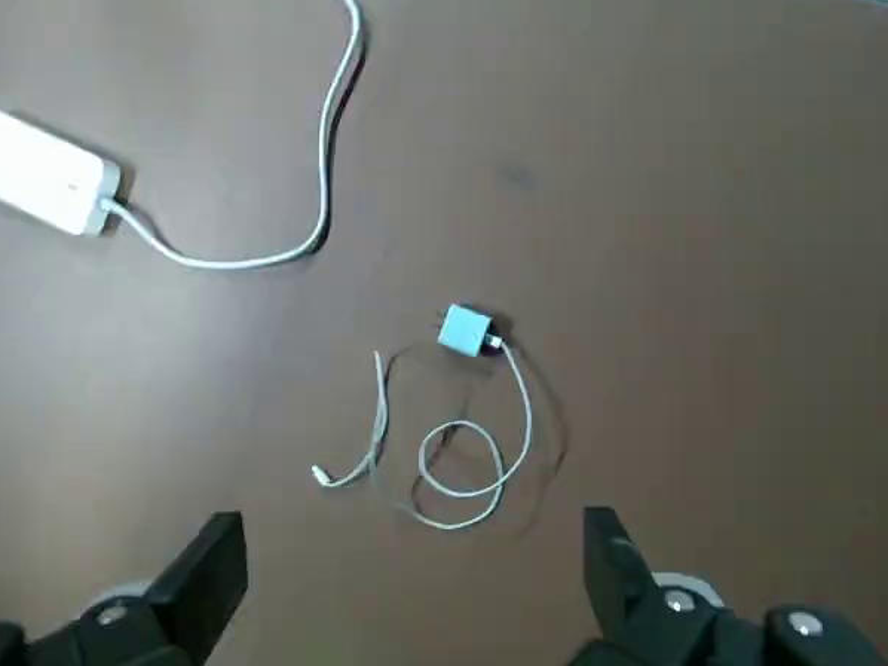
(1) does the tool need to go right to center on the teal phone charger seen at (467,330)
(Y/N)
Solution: Y
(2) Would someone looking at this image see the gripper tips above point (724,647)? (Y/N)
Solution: Y.
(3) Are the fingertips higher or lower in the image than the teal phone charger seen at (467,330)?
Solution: The fingertips are lower in the image.
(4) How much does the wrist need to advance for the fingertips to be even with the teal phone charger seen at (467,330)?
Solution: About 41.4 centimetres along the axis.
